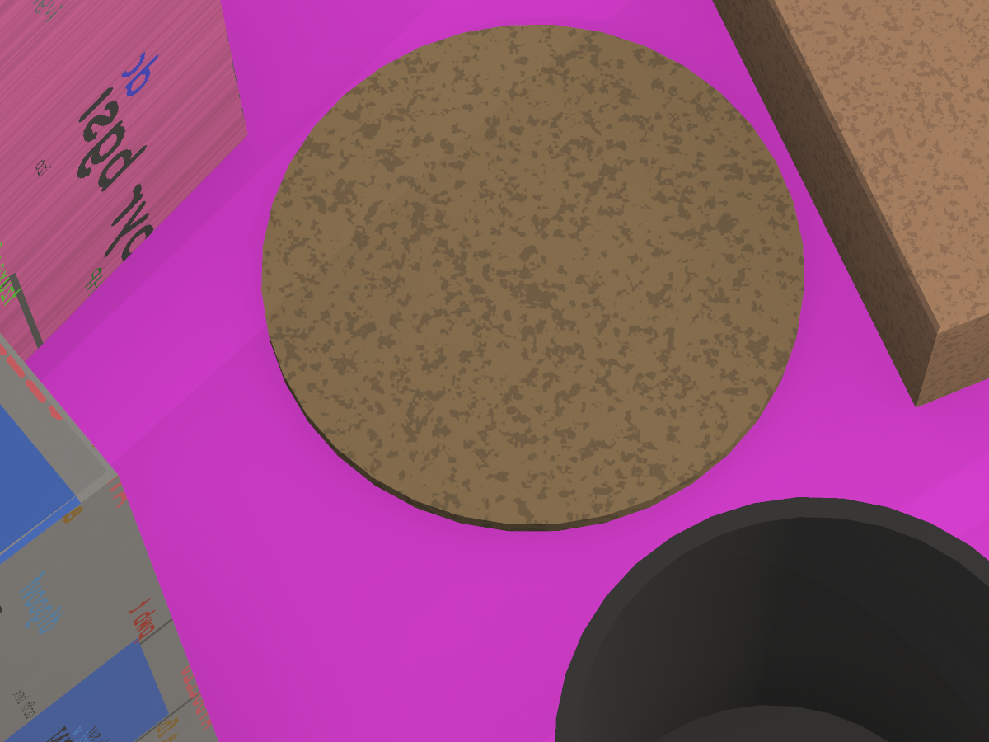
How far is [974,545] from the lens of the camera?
57.0 centimetres

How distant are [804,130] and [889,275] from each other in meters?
0.034

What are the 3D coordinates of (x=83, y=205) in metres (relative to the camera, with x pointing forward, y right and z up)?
(0.561, -0.071, 0.028)

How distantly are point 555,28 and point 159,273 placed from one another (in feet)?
0.282

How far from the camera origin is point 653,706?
53.0cm

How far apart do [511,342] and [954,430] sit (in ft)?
0.263

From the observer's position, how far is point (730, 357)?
0.579 m

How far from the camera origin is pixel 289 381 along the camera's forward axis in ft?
1.900

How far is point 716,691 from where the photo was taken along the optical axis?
542 millimetres

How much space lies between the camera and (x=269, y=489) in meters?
0.576

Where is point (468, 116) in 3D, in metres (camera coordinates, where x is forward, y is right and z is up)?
(0.597, -0.005, 0.047)

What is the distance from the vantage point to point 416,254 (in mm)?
588

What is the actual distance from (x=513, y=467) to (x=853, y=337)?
0.066m

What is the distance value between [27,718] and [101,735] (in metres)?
0.027

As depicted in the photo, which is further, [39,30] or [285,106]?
[285,106]

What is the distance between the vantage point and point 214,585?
1.869 ft

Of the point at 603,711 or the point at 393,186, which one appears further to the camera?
the point at 393,186

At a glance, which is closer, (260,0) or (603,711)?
(603,711)

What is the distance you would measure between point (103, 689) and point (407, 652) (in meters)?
0.148

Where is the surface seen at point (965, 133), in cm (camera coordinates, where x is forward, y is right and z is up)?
(55.8, 8.1, 4.1)

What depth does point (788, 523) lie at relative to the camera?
0.465 meters
